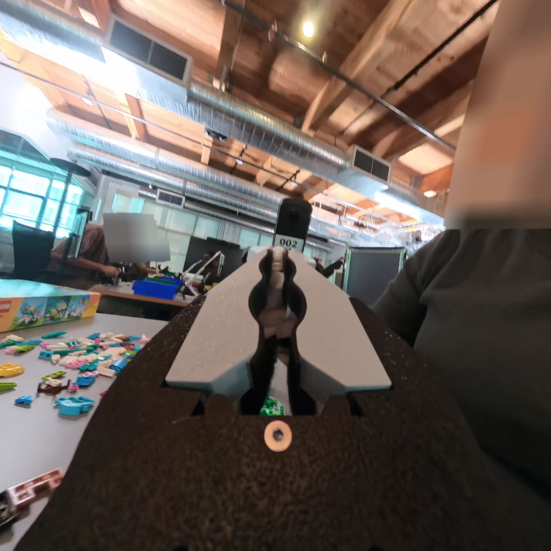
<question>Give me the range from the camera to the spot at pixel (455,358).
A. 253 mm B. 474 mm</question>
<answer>A</answer>
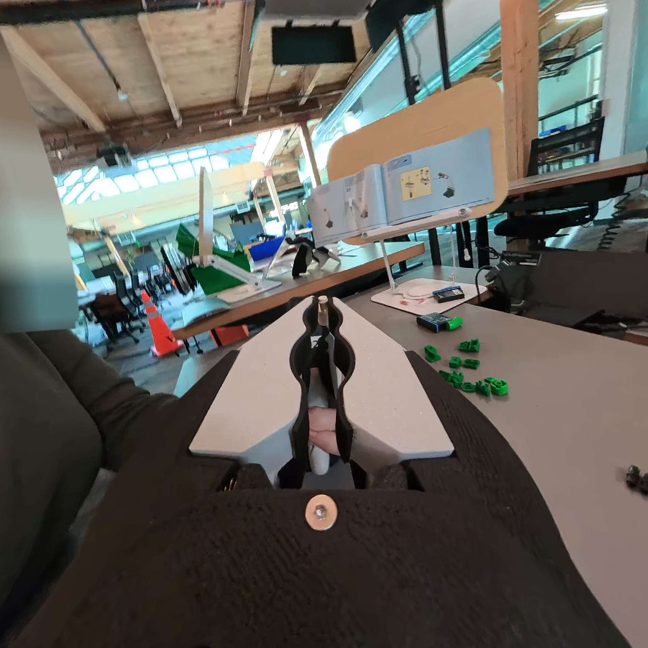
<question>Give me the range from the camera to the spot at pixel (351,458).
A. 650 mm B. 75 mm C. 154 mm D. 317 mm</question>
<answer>B</answer>
